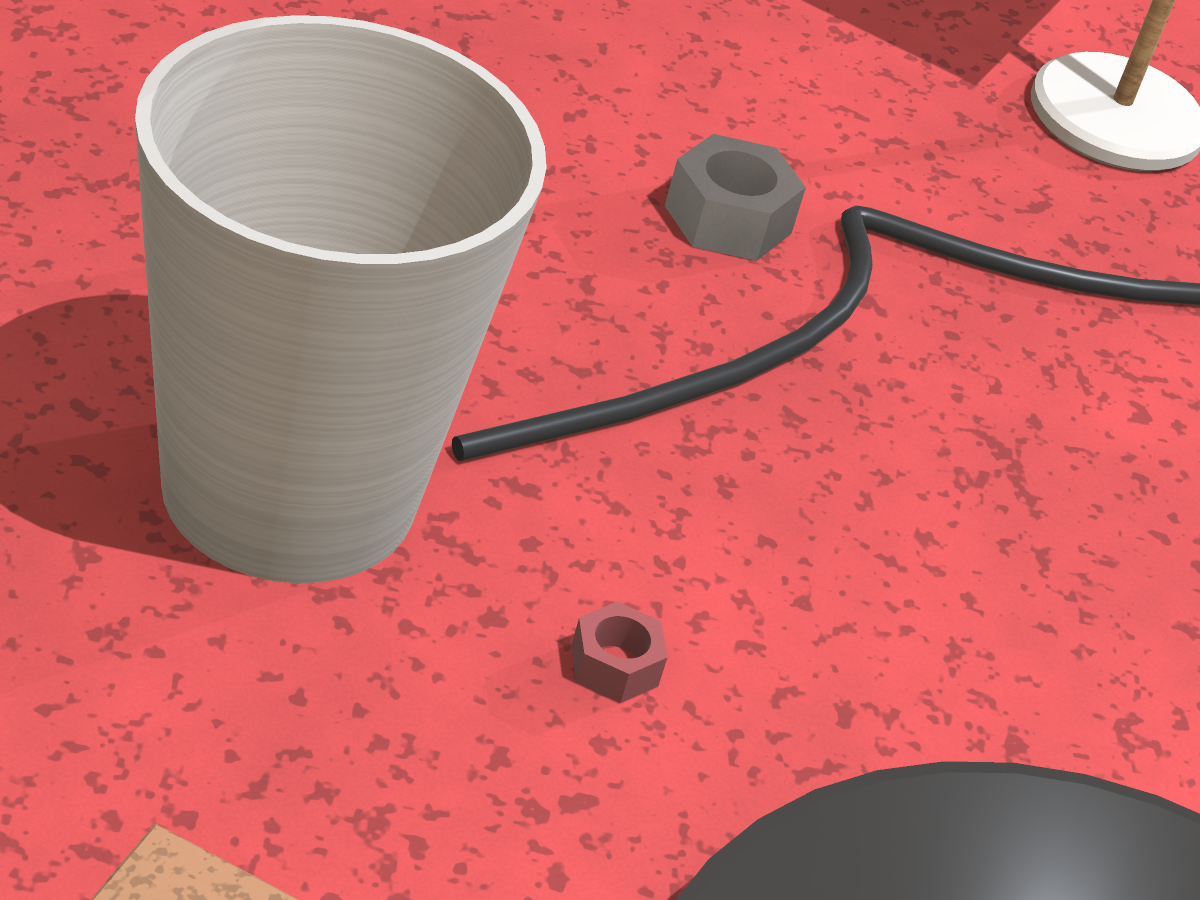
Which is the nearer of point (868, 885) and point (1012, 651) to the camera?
point (868, 885)

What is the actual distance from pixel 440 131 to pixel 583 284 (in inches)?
4.70

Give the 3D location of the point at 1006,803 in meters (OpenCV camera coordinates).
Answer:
(0.087, 0.076, 0.529)

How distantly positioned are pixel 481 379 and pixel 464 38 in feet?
0.507

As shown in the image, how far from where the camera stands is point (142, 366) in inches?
23.95

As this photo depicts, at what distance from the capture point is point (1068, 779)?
533 millimetres

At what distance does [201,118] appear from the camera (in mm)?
540

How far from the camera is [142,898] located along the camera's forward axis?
1.488 ft

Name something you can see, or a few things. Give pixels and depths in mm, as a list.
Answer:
- cup (310,339): 502 mm

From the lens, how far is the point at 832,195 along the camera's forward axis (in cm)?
71.9

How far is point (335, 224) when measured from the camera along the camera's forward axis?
1.886 feet

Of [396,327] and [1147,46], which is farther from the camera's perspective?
[1147,46]

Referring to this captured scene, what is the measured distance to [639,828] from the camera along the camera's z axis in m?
0.532

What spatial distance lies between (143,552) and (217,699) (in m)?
0.046

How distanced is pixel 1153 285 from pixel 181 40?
0.289 m

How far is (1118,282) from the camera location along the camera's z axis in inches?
27.74

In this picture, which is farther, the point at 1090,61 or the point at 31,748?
the point at 1090,61

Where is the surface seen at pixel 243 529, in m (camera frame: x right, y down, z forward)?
(-0.080, 0.018, 0.552)
